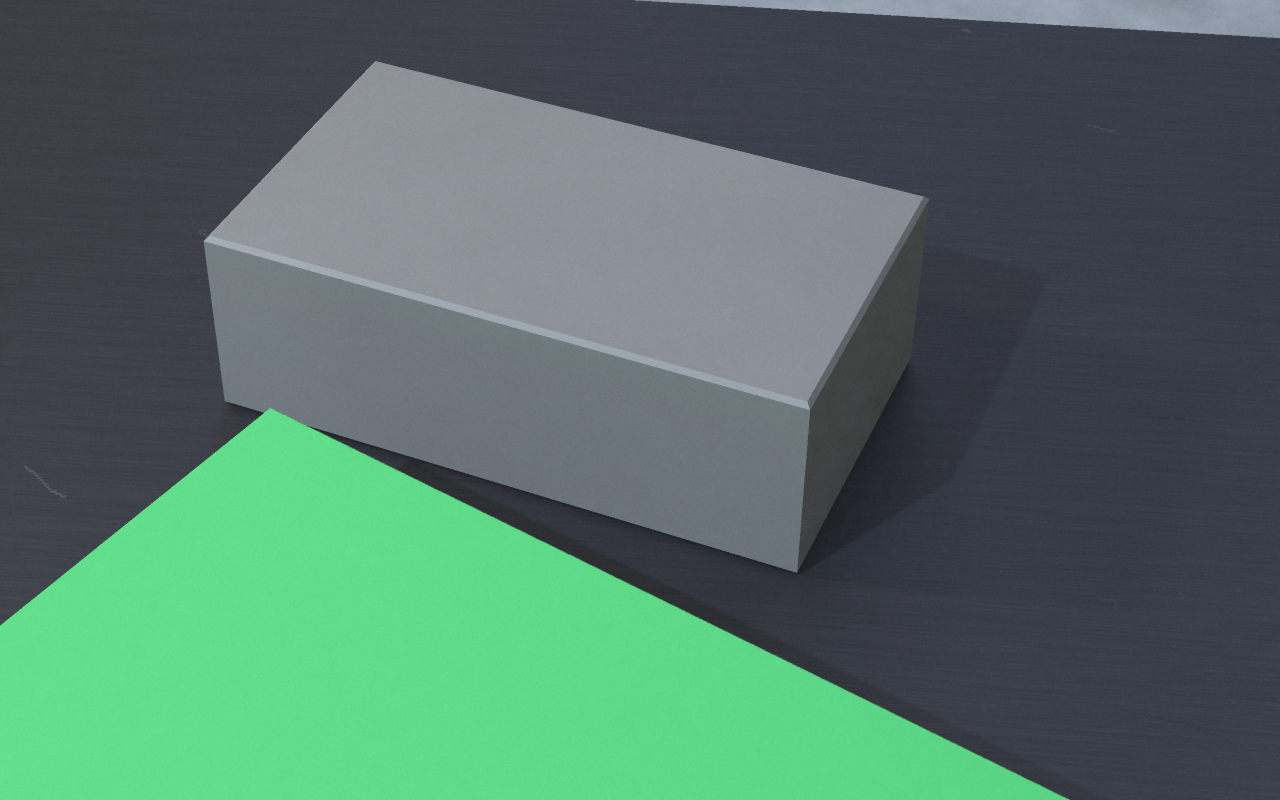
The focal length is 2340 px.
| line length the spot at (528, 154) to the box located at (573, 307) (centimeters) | 4.3 |
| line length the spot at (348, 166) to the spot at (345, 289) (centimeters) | 3.1 |
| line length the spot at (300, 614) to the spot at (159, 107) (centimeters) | 17.9 |
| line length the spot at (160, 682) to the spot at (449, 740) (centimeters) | 4.1 |
